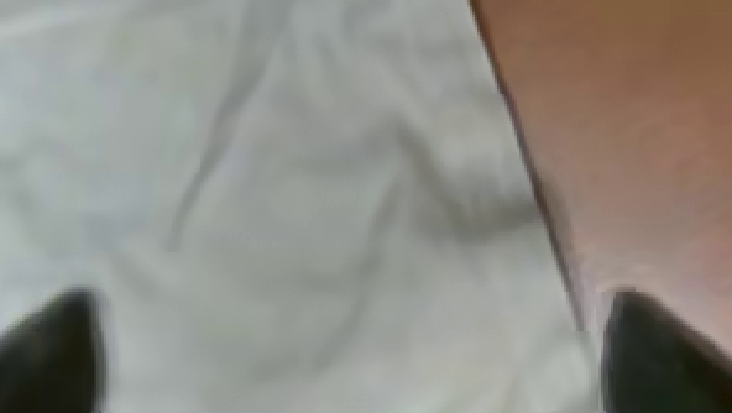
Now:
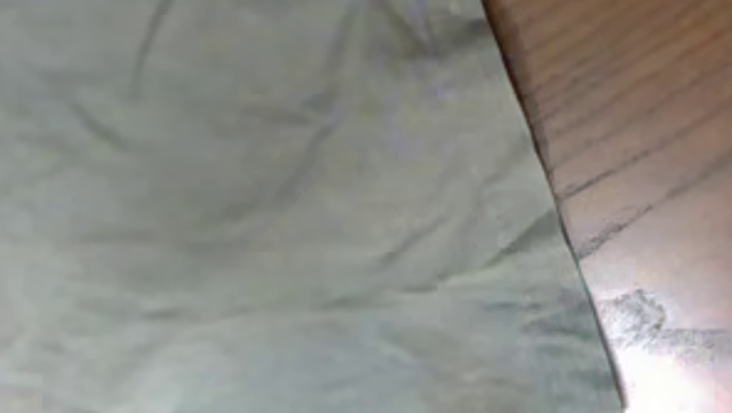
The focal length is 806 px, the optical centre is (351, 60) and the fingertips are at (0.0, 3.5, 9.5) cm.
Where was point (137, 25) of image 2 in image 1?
[181, 179]
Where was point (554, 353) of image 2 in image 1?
out of view
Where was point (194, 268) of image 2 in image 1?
out of view
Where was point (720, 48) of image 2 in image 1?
out of view
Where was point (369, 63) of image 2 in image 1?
[414, 233]
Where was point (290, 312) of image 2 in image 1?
out of view
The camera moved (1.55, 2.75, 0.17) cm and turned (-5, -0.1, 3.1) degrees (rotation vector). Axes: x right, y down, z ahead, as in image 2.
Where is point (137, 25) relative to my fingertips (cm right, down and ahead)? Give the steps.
In image 1: (181, 179)
Lens distortion: small
Corrected for the turn = (181, 179) rotated by (5, 0.1, -3.1) degrees = (189, 117)
Parallax in y = 117 - 25 = 92 px
Pixels from centre = 117 - 60 = 57 px
Depth = (focal length * move down - pixels from centre * move ahead) / parallax = (806 * 2.75 - 57 * 0.17) / 92 = (2216.5 - 9.69) / 92 = 2206.81 / 92 = 24.0 cm
Right of the camera = (x - centre x) * depth / focal length = (137 - 351) * 24.0 / 806 = -6.4 cm
Down from the camera = (y - centre y) * depth / focal length = (25 - 60) * 24.0 / 806 = -1.0 cm
From the fingertips = (right, down, depth) - fingertips = (-6.4, -1.0, 24.0) - (0.0, 3.5, 9.5) = (-6.4, -4.5, 14.5) cm
If I closed now, would that point be between the fingertips? no
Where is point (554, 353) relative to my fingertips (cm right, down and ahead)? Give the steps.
In image 1: out of view, so can't triangulate
Depth by eye: about 24.2 cm
Right of the camera = (x - centre x) * depth / focal length = (554 - 351) * 24.2 / 806 = 6.1 cm
Down from the camera = (y - centre y) * depth / focal length = (353 - 60) * 24.2 / 806 = 8.8 cm
From the fingertips = (right, down, depth) - fingertips = (6.1, 8.8, 24.2) - (0.0, 3.5, 9.5) = (6.1, 5.3, 14.7) cm
If I closed now, would that point be between the fingertips? no
